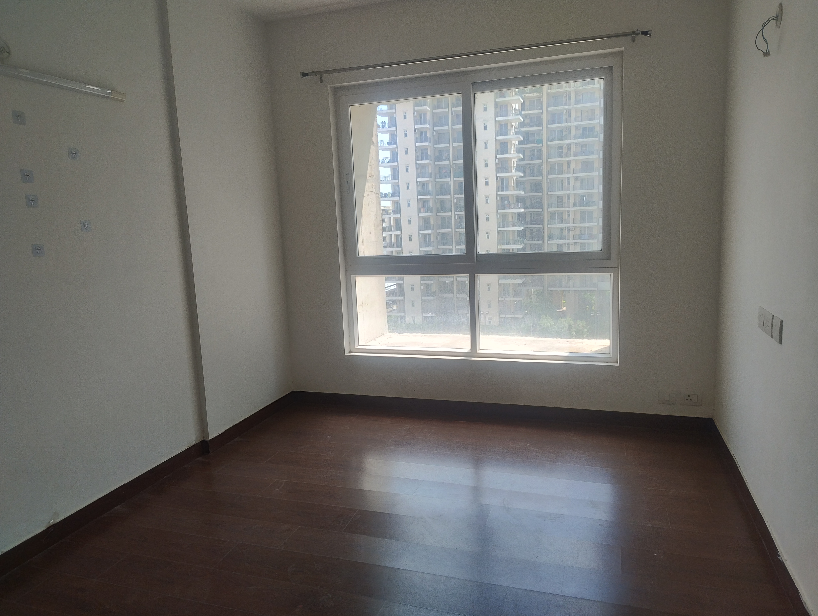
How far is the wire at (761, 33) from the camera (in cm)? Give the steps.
Opposite edges: (774, 15), (765, 57)
True size ≈ 17.2 cm
Size in pixels = √((774 − 765)² + (57 − 15)²) = 43 px
Focal length ≈ 570 px
Distance from the camera = focal length × true size ÷ size in pixels = 570 × 17.2 ÷ 43 = 228.0 cm
